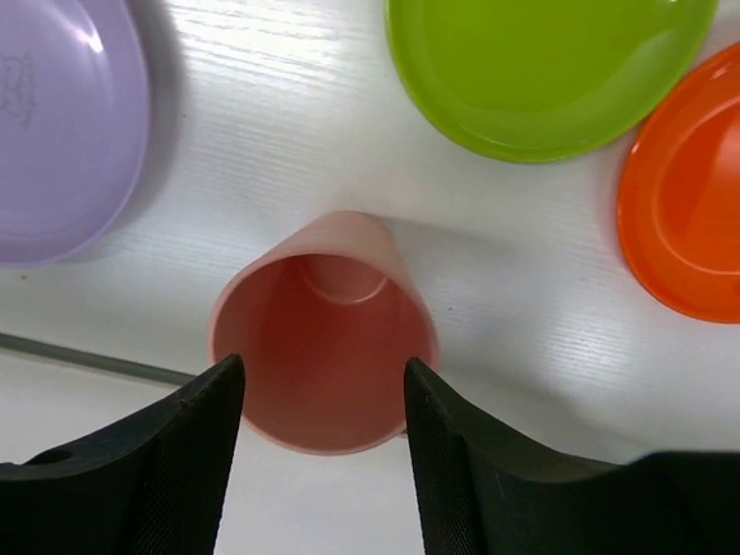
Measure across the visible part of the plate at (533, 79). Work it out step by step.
Real size ≈ 13.4 cm
Opposite edges: (403, 81), (676, 81)
Size in the image = 676 − 403 = 273 px
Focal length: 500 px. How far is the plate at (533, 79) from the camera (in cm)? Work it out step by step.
Depth = focal length × real size ÷ size in the image = 500 × 13.4 ÷ 273 = 24.5 cm
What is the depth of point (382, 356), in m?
0.247
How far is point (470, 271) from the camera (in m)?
0.301
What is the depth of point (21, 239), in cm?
30.8
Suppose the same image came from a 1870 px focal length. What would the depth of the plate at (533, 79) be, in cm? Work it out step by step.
Depth = focal length × real size ÷ size in the image = 1870 × 13.4 ÷ 273 = 91.8 cm
